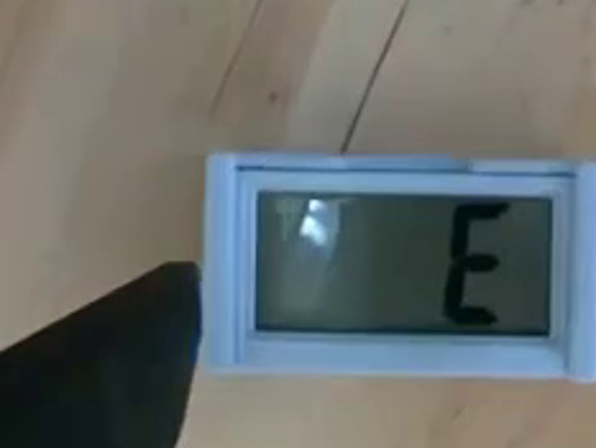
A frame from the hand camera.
How far is the spot at (333,90) from me, looking through this camera?
roughly 145 millimetres
How far is the spot at (489,126) from me, looking through this camera?
roughly 142 millimetres
what is distance of the spot at (223,431) to the camera
roughly 153 millimetres
